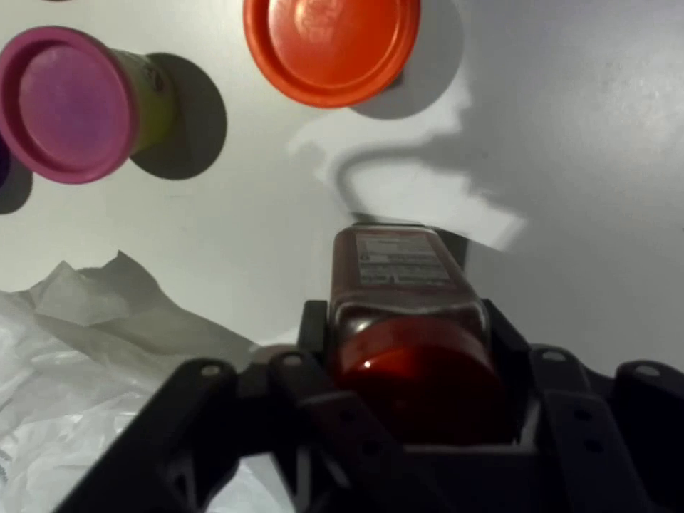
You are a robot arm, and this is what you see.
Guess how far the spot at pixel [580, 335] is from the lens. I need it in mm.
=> 230 millimetres
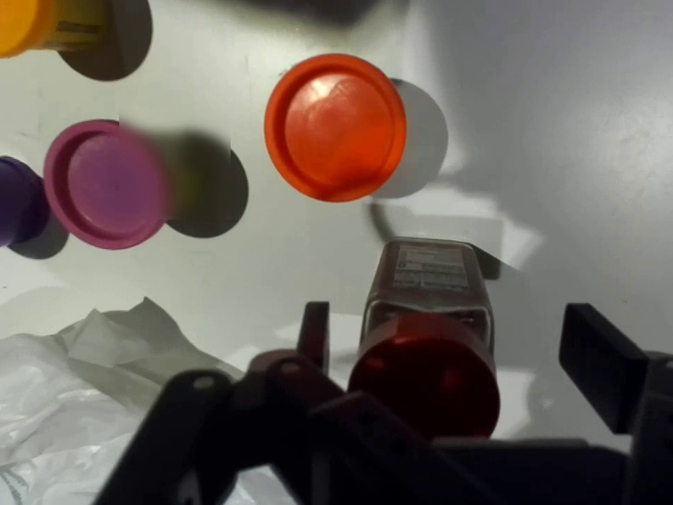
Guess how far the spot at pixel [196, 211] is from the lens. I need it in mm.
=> 258 millimetres
